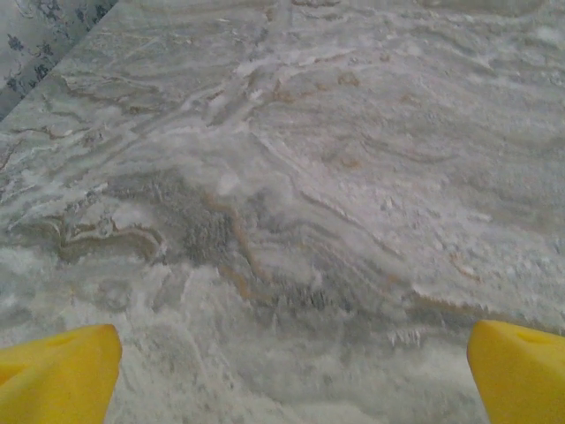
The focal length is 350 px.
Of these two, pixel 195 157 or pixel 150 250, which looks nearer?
pixel 150 250

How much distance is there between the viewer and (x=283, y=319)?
140 millimetres

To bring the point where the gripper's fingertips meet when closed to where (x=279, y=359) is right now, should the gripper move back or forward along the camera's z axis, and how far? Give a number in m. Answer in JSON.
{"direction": "forward", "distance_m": 0.039}

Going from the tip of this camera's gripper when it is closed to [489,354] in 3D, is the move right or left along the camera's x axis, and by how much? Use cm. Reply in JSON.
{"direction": "right", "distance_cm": 4.8}

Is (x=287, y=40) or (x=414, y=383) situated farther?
(x=287, y=40)

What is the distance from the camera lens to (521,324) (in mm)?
129

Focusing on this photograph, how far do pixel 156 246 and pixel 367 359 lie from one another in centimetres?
10.8

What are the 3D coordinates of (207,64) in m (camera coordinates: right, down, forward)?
(-0.059, -0.110, 0.257)

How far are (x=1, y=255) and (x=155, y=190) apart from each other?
82 mm

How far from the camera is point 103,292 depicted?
156mm

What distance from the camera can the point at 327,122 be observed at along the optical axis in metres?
0.206

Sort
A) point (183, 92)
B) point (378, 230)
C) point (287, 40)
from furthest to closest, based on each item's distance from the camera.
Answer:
point (287, 40) → point (183, 92) → point (378, 230)

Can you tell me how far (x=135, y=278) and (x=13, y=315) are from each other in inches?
2.21

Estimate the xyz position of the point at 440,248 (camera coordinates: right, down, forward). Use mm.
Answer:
(67, 16, 151)

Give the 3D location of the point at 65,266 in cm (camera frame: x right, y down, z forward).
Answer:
(-10.7, 2.6, 16.7)

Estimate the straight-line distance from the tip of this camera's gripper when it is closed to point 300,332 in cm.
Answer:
4.6

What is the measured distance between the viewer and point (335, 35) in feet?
0.856

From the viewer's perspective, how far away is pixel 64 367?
0.073 metres

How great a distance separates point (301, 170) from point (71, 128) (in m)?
0.162

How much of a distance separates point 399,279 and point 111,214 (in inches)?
5.81

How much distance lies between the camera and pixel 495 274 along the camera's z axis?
5.58 inches

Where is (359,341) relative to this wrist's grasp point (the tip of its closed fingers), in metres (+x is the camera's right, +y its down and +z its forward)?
(0.027, 0.014, 0.040)

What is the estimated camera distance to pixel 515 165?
0.566ft

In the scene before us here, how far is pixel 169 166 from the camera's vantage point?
19.9cm

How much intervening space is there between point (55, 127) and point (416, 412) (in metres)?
0.264

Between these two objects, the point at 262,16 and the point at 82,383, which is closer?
the point at 82,383

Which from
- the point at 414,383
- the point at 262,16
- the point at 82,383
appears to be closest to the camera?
the point at 82,383
